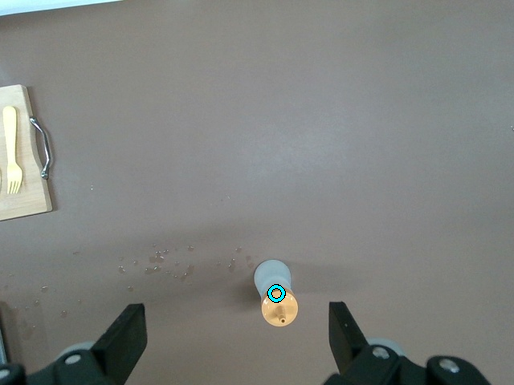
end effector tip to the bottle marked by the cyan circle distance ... 30.3cm
